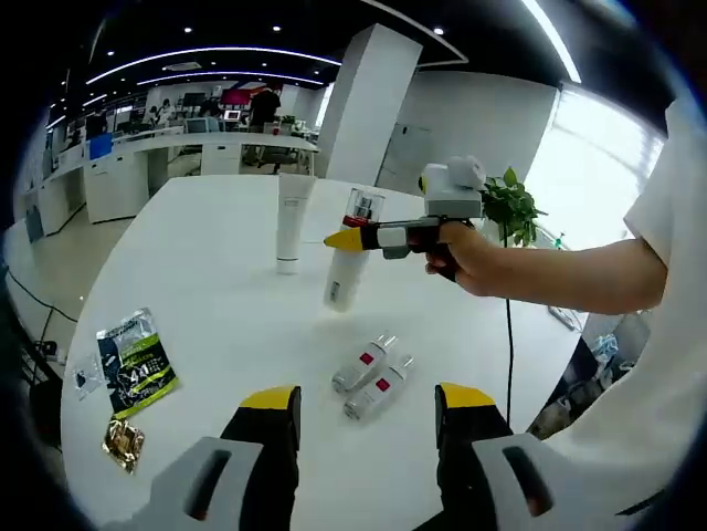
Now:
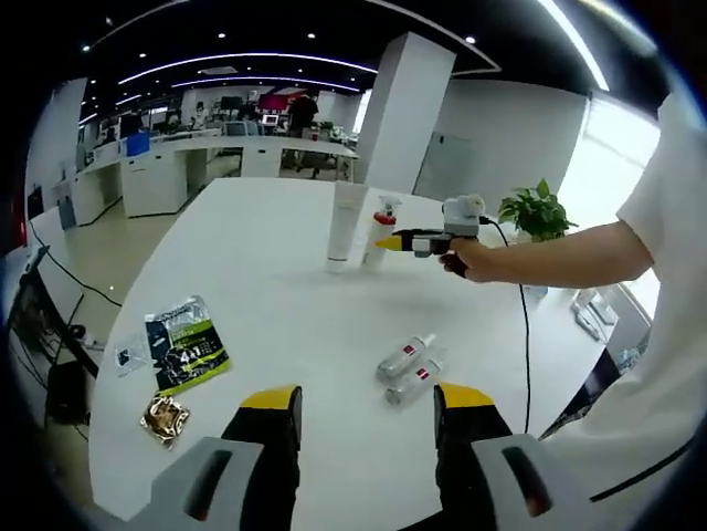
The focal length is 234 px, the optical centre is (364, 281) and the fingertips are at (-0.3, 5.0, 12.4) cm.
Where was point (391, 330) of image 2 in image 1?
[346, 336]
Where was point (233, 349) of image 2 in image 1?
[180, 364]
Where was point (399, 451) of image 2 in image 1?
[364, 469]
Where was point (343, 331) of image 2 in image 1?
[293, 340]
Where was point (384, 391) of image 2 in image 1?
[342, 405]
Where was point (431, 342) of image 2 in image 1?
[391, 348]
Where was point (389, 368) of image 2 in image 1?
[344, 381]
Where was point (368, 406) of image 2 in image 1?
[327, 421]
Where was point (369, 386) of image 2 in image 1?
[326, 399]
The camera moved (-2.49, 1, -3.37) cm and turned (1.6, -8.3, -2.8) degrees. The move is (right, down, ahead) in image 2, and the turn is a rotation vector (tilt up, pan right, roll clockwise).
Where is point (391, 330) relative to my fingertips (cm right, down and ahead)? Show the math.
In image 1: (346, 336)
Lens distortion: small
Corrected for the turn = (346, 336) rotated by (-1.6, 8.3, 2.8) degrees = (377, 343)
Disparity in x = 377 - 391 = -14 px
Pixels from centre = 377 - 364 = 13 px
Depth = (focal length * move right - pixels from centre * move ahead) / disparity = (234 * (-2.49) - 13 * (-3.37)) / (-14) = (-582.66 - (-43.81)) / (-14) = -538.85 / (-14) = 38.5 cm
Right of the camera ≈ 4.6 cm
Down from the camera ≈ 8.2 cm
Offset = (right, down, depth) - fingertips = (4.6, 8.2, 38.5) - (-0.3, 5.0, 12.4) = (4.9, 3.2, 26.1) cm
Would the fingertips close on that exact spot? no
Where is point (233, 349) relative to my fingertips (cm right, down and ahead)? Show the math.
In image 1: (180, 364)
Lens distortion: too large to triangulate
Depth ≈ 27.8 cm
Right of the camera ≈ -18.1 cm
Down from the camera ≈ 9.4 cm
Offset = (right, down, depth) - fingertips = (-18.1, 9.4, 27.8) - (-0.3, 5.0, 12.4) = (-17.8, 4.4, 15.4) cm
Would the fingertips close on that exact spot? no
